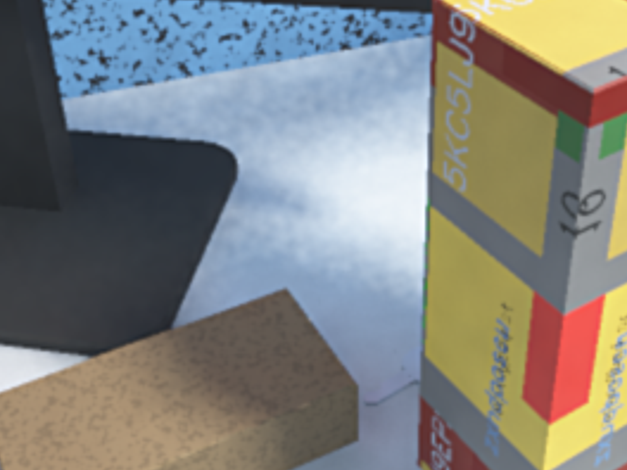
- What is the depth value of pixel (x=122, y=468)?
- About 0.391 m
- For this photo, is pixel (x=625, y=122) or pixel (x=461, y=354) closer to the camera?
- Pixel (x=625, y=122)
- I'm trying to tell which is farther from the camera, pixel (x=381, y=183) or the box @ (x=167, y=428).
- Pixel (x=381, y=183)
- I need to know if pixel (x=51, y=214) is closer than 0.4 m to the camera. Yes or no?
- No
